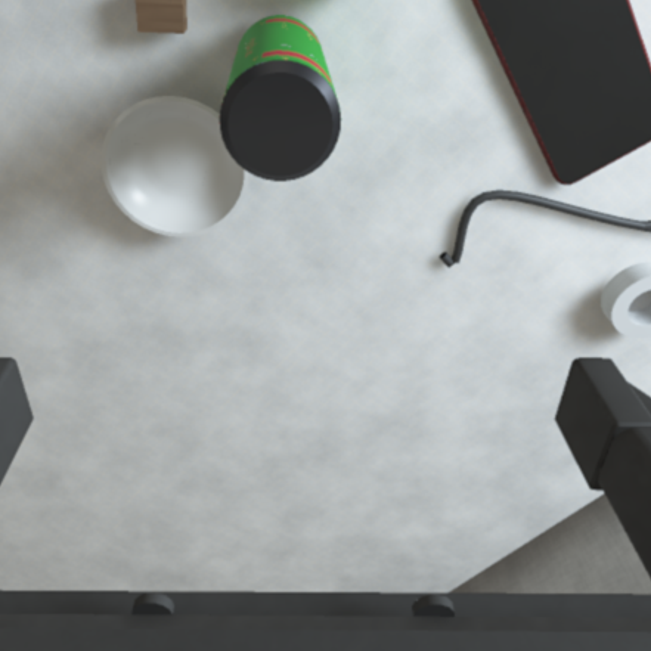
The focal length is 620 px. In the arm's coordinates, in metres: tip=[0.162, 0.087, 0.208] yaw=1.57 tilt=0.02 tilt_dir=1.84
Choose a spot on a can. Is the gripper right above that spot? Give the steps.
Can: pixel (279, 102)
Where the gripper would land: (284, 135)
Gap right in the image ≈ -0.002 m
Gap up in the image ≈ 0.014 m
Image right, in the arm's axes = (cos(yaw), sin(yaw)) = (cos(1.57), sin(1.57)) = (0.001, 1.000)
Image up, in the arm's axes = (-sin(yaw), cos(yaw)) = (-1.000, 0.001)
Move = gap right · image right + gap up · image up = -0.002 · (0.001, 1.000) + 0.014 · (-1.000, 0.001) = (-0.014, -0.002) m
New position = tip + move = (0.162, 0.087) + (-0.014, -0.002) = (0.148, 0.085) m
Distance to move = √((-0.014)² + (-0.002)²) = 0.014 m
Lined up (within 0.02 m)? 0.014 < 0.02, so yes
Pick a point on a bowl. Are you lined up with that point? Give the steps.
Bowl: pixel (171, 167)
Where the gripper would land: (284, 135)
Gap right in the image ≈ -0.074 m
Gap up in the image ≈ -0.062 m
Image right, in the arm's axes = (cos(yaw), sin(yaw)) = (cos(1.57), sin(1.57)) = (0.001, 1.000)
Image up, in the arm's axes = (-sin(yaw), cos(yaw)) = (-1.000, 0.001)
Move = gap right · image right + gap up · image up = -0.074 · (0.001, 1.000) + (-0.062) · (-1.000, 0.001) = (0.062, -0.074) m
New position = tip + move = (0.162, 0.087) + (0.062, -0.074) = (0.224, 0.013) m
Distance to move = √(0.062² + (-0.074)²) = 0.097 m
Lined up (within 0.02 m)? 0.097 ≥ 0.02, so no
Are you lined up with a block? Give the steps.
Block: pixel (161, 8)
Where the gripper would land: (284, 135)
Gap right in the image ≈ -0.068 m
Gap up in the image ≈ 0.036 m
Image right, in the arm's axes = (cos(yaw), sin(yaw)) = (cos(1.57), sin(1.57)) = (0.001, 1.000)
Image up, in the arm's axes = (-sin(yaw), cos(yaw)) = (-1.000, 0.001)
Move = gap right · image right + gap up · image up = -0.068 · (0.001, 1.000) + 0.036 · (-1.000, 0.001) = (-0.036, -0.068) m
New position = tip + move = (0.162, 0.087) + (-0.036, -0.068) = (0.126, 0.019) m
Distance to move = √((-0.036)² + (-0.068)²) = 0.077 m
Lined up (within 0.02 m)? 0.077 ≥ 0.02, so no
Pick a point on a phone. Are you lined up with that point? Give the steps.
Phone: pixel (570, 52)
Where the gripper would land: (284, 135)
Gap right in the image ≈ 0.172 m
Gap up in the image ≈ 0.009 m
Image right, in the arm's axes = (cos(yaw), sin(yaw)) = (cos(1.57), sin(1.57)) = (0.001, 1.000)
Image up, in the arm's axes = (-sin(yaw), cos(yaw)) = (-1.000, 0.001)
Move = gap right · image right + gap up · image up = 0.172 · (0.001, 1.000) + 0.009 · (-1.000, 0.001) = (-0.009, 0.172) m
New position = tip + move = (0.162, 0.087) + (-0.009, 0.172) = (0.153, 0.259) m
Distance to move = √((-0.009)² + 0.172²) = 0.172 m
Lined up (within 0.02 m)? 0.172 ≥ 0.02, so no
